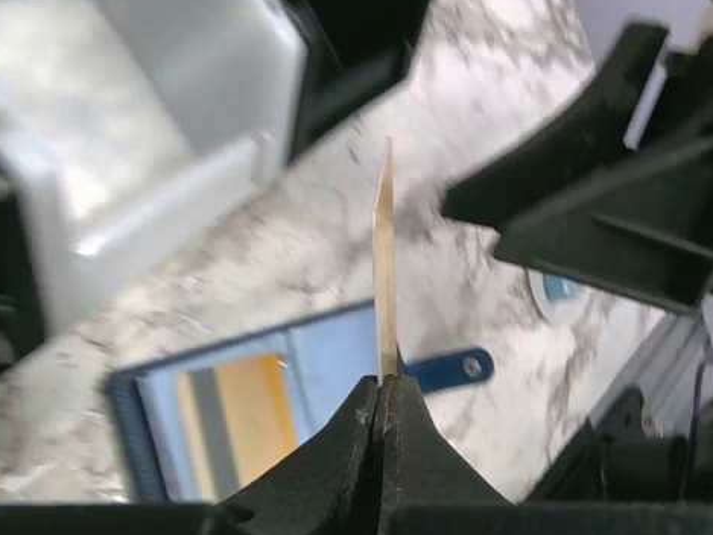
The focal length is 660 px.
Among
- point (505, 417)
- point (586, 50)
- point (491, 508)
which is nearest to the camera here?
point (491, 508)

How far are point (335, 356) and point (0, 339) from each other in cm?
16.7

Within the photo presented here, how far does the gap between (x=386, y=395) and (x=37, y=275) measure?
0.119 metres

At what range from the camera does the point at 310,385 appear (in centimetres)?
31.8

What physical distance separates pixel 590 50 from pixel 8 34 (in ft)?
1.826

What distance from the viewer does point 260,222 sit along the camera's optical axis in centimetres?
32.2

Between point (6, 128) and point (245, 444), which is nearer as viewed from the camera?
point (6, 128)

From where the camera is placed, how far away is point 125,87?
28.6 centimetres

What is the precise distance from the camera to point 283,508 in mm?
74

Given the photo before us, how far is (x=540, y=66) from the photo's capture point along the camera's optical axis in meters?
0.571

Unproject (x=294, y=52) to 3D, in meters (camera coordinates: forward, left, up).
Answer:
(0.251, 0.022, 0.079)

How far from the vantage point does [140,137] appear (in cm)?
28.6

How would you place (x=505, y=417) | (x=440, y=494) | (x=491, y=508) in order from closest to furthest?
1. (x=491, y=508)
2. (x=440, y=494)
3. (x=505, y=417)

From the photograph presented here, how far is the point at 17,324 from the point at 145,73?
0.446 feet

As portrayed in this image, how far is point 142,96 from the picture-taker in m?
0.290

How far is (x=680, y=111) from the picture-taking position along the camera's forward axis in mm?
258

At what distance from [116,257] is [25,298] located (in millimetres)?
38

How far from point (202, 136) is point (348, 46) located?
0.116 m

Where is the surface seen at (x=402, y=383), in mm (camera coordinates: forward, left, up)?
(133, -9, -24)

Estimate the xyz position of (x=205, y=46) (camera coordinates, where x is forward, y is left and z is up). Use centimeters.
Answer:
(26.5, 5.7, 8.5)

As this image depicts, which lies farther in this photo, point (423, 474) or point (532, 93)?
point (532, 93)

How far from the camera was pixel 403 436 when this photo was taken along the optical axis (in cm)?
10.1

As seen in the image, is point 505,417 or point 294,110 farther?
point 505,417
